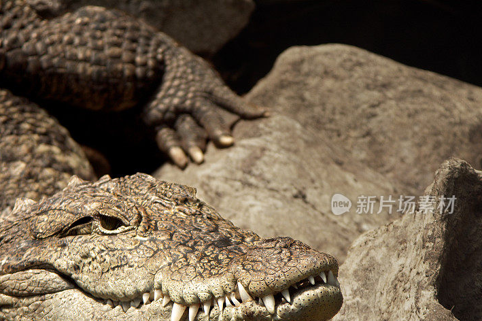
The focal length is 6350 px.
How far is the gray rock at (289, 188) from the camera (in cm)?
652.3
